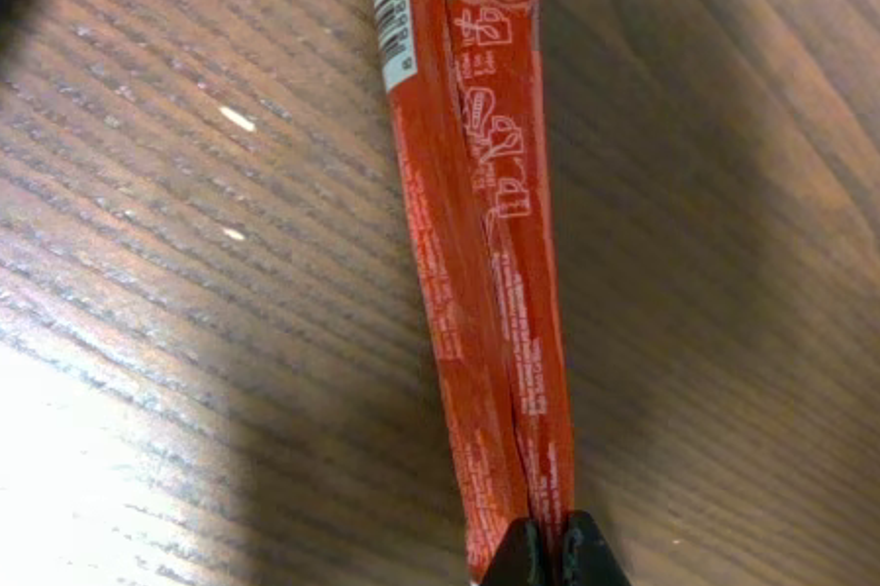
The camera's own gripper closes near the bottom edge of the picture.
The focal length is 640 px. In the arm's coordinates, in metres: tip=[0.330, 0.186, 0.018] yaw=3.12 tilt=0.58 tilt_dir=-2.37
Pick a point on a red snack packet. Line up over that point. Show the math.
Red snack packet: at (457, 36)
Where the gripper would land: (476, 519)
Error right in the image ≈ -0.008 m
Error up in the image ≈ 0.084 m
Image right, in the arm's axes = (cos(yaw), sin(yaw)) = (cos(3.12), sin(3.12)) = (-1.000, 0.022)
Image up, in the arm's axes = (-sin(yaw), cos(yaw)) = (-0.022, -1.000)
Move = error right × image right + error up × image up = -0.008 × (-1.000, 0.022) + 0.084 × (-0.022, -1.000) = (0.006, -0.084) m
New position = tip + move = (0.330, 0.186) + (0.006, -0.084) = (0.336, 0.102) m
Distance to move = √(0.006² + (-0.084)²) = 0.084 m
Lined up to begin with (within 0.02 m)? 0.084 ≥ 0.02, so no
